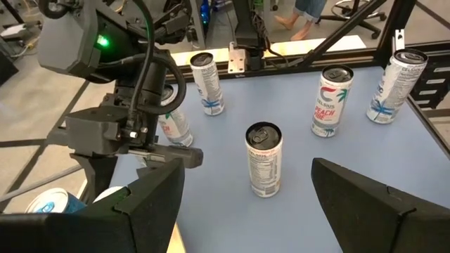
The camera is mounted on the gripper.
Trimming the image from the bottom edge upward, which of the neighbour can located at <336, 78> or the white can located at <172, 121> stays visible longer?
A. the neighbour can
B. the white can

A

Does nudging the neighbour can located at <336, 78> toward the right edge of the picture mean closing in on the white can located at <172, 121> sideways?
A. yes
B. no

B

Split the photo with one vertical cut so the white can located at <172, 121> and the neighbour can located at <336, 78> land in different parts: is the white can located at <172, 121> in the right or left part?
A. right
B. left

B

